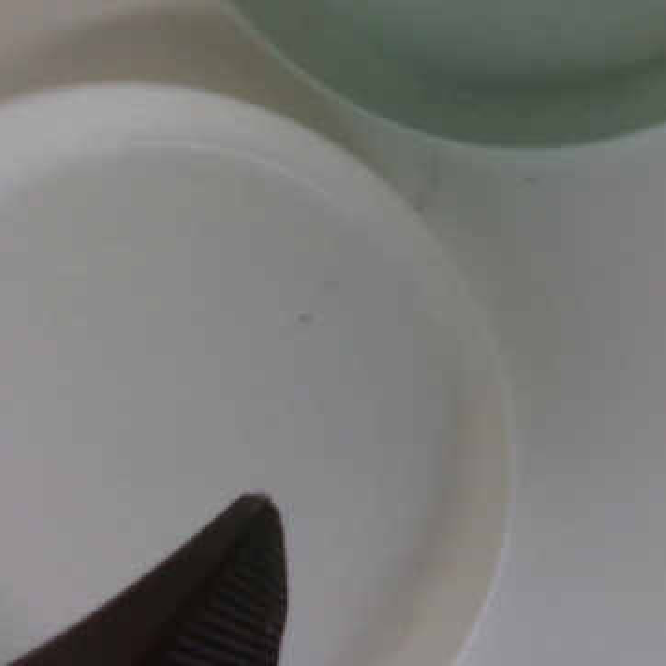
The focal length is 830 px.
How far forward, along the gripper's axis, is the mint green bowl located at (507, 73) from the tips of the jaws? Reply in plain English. Along the gripper's pointing direction, the mint green bowl located at (507, 73) lies ahead of the fingertips by 4.8 inches.
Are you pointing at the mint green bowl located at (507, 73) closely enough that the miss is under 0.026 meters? nope
